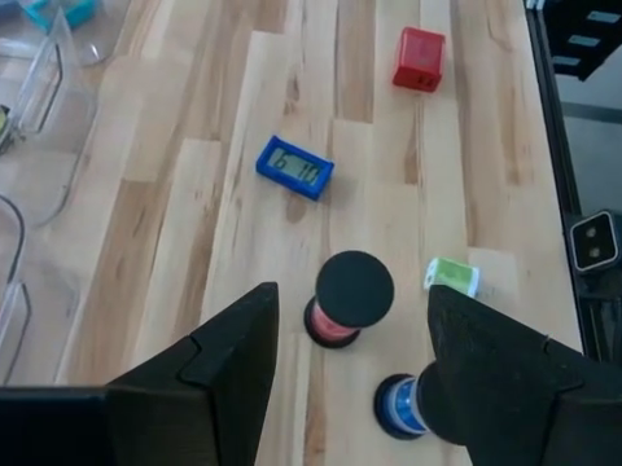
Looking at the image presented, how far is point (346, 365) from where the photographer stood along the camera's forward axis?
0.32m

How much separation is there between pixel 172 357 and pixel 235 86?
389mm

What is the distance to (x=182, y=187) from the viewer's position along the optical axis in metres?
0.37

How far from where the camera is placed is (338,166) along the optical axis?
1.282 ft

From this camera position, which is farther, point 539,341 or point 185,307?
point 185,307

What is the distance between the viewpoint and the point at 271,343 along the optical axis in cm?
9.4

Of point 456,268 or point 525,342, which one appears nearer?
point 525,342

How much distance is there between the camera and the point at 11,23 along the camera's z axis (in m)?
0.42

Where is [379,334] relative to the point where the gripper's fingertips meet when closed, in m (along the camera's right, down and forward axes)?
(0.043, 0.061, 0.224)

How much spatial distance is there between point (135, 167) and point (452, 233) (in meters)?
0.29

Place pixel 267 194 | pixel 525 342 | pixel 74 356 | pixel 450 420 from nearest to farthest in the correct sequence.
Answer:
pixel 525 342 < pixel 450 420 < pixel 74 356 < pixel 267 194

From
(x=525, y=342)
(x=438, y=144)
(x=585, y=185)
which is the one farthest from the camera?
(x=585, y=185)

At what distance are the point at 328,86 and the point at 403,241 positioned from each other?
0.588ft

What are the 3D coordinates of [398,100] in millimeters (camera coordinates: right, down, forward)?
(89, -136, 428)

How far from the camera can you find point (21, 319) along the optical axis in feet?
1.02

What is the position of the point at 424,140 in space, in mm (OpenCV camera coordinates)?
(112, -91, 411)

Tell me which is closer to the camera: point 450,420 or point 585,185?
point 450,420

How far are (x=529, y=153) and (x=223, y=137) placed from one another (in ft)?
0.99

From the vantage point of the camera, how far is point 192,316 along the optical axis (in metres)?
0.33

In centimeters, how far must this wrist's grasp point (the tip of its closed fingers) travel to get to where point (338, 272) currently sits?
13.9

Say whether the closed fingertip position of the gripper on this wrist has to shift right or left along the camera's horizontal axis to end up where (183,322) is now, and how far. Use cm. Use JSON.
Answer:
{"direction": "left", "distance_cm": 10.9}

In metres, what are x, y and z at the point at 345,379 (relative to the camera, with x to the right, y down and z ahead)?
(0.026, 0.112, 0.318)

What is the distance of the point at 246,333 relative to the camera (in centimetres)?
7.7

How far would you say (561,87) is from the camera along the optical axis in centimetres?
162.6

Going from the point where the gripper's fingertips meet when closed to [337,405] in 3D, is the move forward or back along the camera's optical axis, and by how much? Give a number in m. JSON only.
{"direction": "forward", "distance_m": 0.201}

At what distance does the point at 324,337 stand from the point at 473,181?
8.28 inches

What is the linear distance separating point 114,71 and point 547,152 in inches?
17.23
